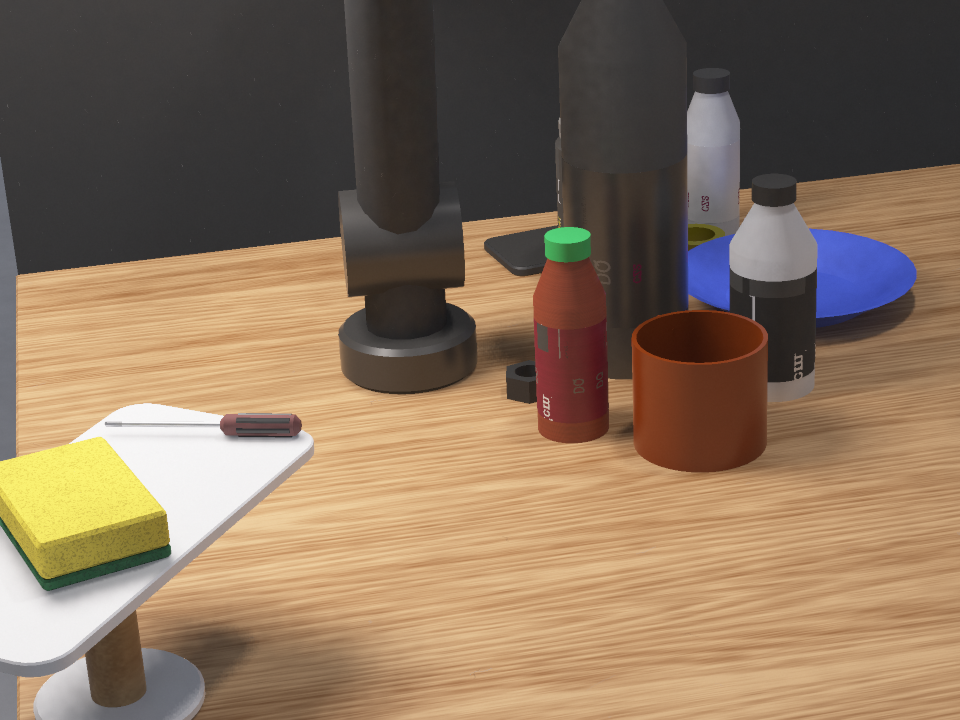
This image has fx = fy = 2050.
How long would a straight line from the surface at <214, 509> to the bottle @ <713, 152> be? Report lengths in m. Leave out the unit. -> 0.73
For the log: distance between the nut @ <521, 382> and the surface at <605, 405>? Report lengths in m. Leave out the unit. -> 0.08
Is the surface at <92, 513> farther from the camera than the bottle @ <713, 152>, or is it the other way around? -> bottle @ <713, 152>
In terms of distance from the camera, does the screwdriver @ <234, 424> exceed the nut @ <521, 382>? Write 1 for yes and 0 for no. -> 0
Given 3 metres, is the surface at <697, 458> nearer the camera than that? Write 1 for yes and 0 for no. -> 1
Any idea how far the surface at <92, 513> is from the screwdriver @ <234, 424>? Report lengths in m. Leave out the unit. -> 0.14
